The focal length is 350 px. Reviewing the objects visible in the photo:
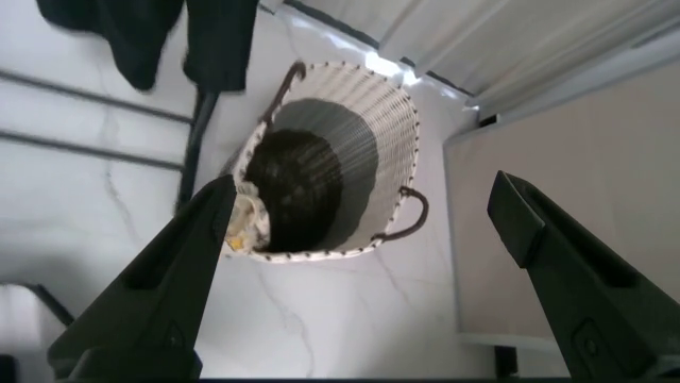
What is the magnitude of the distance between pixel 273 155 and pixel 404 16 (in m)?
0.70

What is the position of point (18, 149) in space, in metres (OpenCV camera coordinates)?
(-0.711, -0.095, 0.759)

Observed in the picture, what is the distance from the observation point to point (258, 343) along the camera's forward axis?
0.91 meters

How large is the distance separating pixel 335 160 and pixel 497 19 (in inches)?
31.84

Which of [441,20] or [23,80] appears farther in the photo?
[441,20]

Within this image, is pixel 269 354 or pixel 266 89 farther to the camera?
pixel 266 89

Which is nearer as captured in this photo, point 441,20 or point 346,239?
point 346,239

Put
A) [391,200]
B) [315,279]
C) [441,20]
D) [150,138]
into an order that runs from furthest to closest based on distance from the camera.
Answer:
[441,20] > [315,279] > [150,138] > [391,200]

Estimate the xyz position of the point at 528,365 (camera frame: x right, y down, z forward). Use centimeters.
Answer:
(68.9, 62.3, 122.6)

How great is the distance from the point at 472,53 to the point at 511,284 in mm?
907

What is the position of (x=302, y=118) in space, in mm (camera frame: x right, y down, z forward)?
(-90, -189, 884)

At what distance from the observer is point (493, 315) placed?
1.19 m

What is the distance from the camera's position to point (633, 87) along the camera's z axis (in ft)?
3.24

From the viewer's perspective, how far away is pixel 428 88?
1.53 metres

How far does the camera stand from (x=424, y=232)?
1308 millimetres

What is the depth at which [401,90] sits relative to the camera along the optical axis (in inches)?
31.23

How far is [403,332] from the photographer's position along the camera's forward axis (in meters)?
1.14

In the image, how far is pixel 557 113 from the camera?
1135 mm

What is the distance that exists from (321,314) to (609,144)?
3.243 ft

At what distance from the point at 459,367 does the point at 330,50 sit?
1.26 meters

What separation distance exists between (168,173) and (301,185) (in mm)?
376

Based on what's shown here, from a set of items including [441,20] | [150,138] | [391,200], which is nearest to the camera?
[391,200]

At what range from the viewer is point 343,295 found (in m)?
1.07
